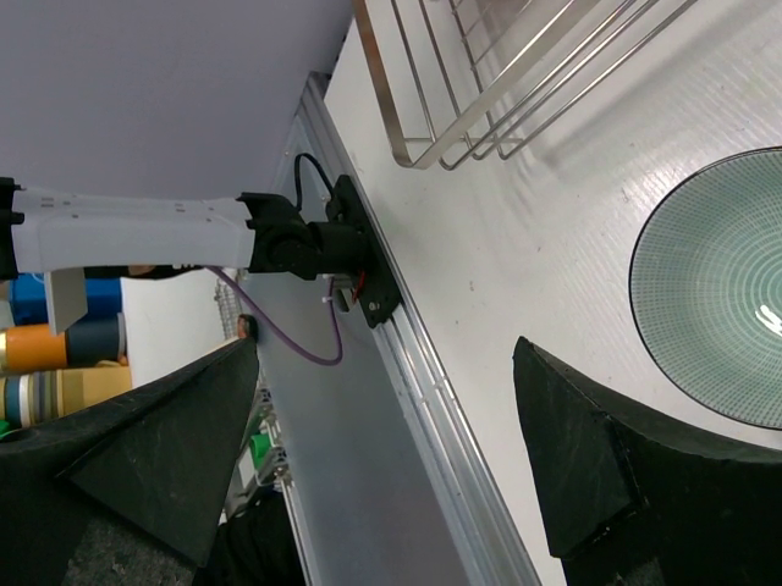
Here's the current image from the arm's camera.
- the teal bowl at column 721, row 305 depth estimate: 22 cm.
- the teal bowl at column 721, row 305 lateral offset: 16 cm to the right.
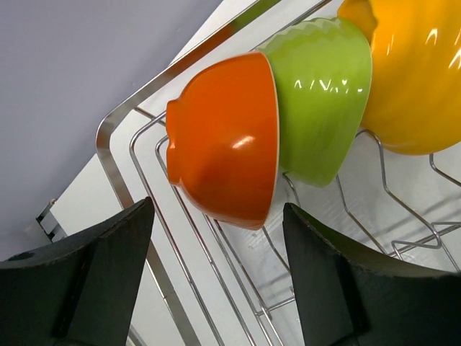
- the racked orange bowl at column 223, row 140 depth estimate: 14 cm.
